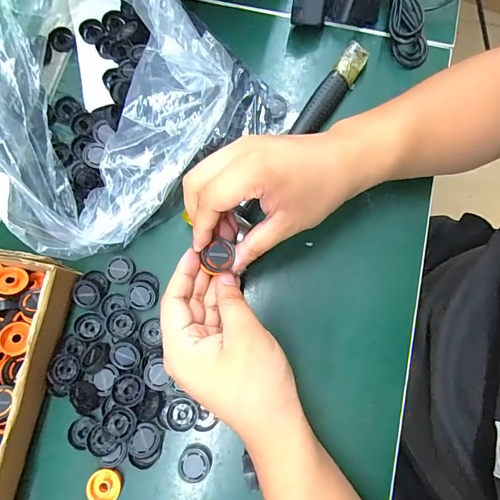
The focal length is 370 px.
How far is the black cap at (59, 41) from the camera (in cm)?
39.3
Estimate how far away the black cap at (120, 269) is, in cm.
33.3
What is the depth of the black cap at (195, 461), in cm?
29.6
